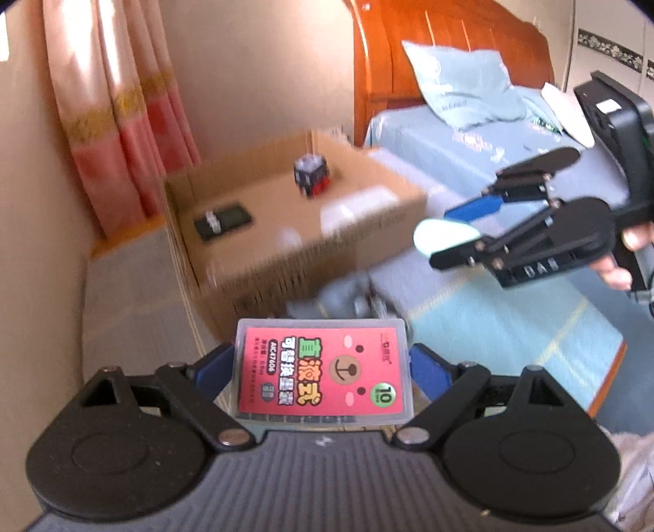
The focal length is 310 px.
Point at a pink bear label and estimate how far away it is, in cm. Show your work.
Pixel: (323, 368)
Opposite edges: (241, 371), (401, 371)
Apparent span = 401 - 241 = 160 px
Actual span ≈ 7.6 cm
Depth = focal length * actual span / apparent span = 310 * 7.6 / 160 = 14.7 cm
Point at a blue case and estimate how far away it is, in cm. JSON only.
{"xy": [446, 237], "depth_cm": 21.9}
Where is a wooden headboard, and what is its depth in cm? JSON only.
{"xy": [447, 26], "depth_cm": 94.2}
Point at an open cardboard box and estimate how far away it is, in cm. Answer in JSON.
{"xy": [229, 262], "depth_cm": 32.3}
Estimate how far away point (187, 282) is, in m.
0.222
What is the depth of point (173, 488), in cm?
4.0
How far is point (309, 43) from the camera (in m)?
0.914
